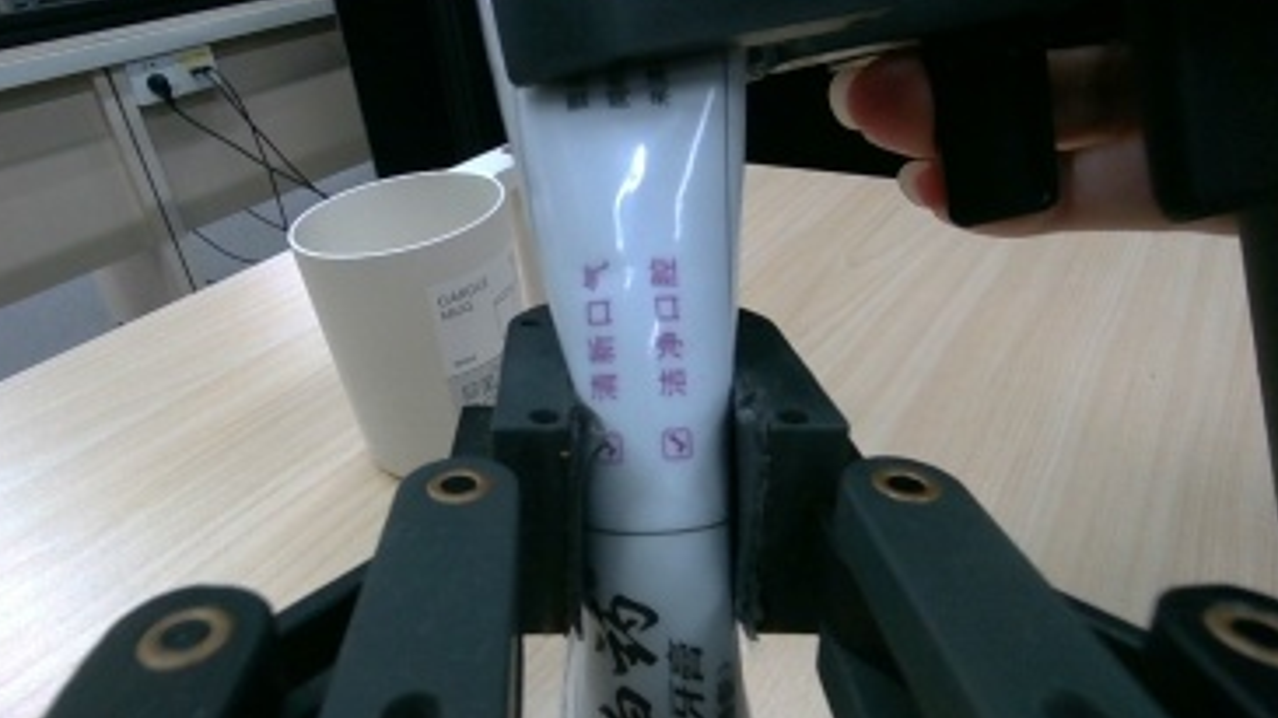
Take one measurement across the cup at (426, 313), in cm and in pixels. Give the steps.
True size ~ 6.8 cm
Opposite edges: (329, 350), (516, 279)
Apparent size = sqrt((516 - 329)**2 + (350 - 279)**2) = 200 px
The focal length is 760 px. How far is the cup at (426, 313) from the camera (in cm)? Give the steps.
Depth = focal length * true size / apparent size = 760 * 6.8 / 200 = 25.8 cm
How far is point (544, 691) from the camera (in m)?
0.203
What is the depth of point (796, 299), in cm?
36.8
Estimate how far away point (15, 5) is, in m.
1.494
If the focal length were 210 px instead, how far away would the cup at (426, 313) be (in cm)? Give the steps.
Depth = focal length * true size / apparent size = 210 * 6.8 / 200 = 7.1 cm
